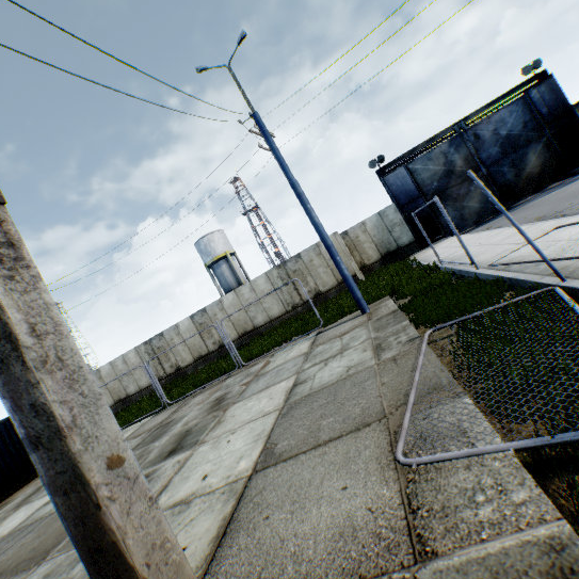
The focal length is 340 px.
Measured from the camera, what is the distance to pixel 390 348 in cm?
663

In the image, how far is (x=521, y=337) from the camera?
4561mm

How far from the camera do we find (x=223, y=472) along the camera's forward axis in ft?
16.8

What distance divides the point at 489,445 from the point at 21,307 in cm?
351

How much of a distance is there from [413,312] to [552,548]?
7.17m

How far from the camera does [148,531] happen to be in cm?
192

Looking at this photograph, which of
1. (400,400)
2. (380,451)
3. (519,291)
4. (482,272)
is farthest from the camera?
(482,272)

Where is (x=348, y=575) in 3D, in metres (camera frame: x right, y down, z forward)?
(0.40, 1.96, 2.43)

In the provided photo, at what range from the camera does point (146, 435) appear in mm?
11069

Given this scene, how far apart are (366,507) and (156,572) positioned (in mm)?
1778

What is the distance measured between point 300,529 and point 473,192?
931 inches

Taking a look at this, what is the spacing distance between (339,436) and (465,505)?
2.00m

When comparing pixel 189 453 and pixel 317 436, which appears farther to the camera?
pixel 189 453

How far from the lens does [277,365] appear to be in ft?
35.6

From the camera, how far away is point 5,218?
6.64ft

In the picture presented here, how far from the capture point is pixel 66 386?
73.9 inches

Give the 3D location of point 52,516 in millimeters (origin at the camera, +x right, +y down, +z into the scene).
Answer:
(-5362, 5125, 7692)

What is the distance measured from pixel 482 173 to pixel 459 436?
75.9 feet

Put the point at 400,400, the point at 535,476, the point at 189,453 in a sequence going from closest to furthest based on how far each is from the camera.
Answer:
the point at 535,476 < the point at 400,400 < the point at 189,453

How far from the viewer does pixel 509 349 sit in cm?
436

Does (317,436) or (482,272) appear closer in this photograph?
(317,436)

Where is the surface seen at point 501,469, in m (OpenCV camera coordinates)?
(1.55, 1.32, 2.61)

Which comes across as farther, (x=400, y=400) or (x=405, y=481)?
(x=400, y=400)
